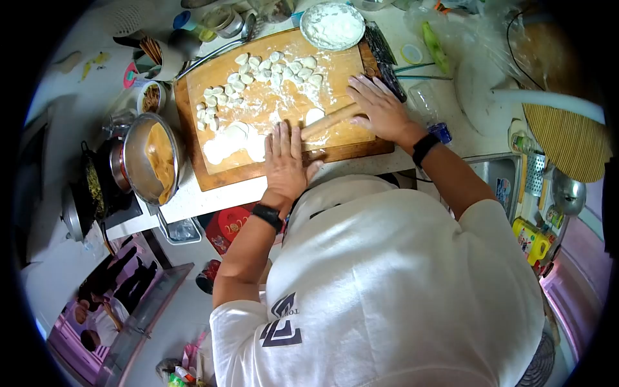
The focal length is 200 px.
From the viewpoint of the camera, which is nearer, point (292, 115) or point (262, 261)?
point (262, 261)

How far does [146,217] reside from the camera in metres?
0.65

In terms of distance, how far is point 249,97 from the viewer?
16.30 inches

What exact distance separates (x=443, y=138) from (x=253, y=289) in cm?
55.0

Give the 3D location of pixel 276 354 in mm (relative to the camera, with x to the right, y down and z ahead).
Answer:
(-38, 139, 148)

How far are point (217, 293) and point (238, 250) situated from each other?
0.09 m

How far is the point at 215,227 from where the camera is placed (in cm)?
153.1

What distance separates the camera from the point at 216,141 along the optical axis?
0.46 m

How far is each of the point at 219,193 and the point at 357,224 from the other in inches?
19.71

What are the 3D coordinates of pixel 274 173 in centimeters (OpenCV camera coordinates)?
(-9.1, -7.3, 42.1)

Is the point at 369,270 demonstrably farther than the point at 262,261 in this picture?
No

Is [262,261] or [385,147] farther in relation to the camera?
[385,147]

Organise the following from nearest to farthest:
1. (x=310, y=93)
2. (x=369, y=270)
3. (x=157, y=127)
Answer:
1. (x=369, y=270)
2. (x=310, y=93)
3. (x=157, y=127)

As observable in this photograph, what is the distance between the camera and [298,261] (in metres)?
0.23

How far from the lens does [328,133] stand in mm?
446

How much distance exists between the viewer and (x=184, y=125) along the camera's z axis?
1.504 feet

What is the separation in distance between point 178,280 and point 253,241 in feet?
6.33

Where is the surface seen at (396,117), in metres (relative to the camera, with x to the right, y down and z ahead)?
(0.168, -0.187, 0.359)

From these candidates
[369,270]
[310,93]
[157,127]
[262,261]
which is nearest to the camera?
[369,270]

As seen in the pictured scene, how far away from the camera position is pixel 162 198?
1.454 feet

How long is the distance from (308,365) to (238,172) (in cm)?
49.9

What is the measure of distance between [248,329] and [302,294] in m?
0.10

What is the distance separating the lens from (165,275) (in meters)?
1.70
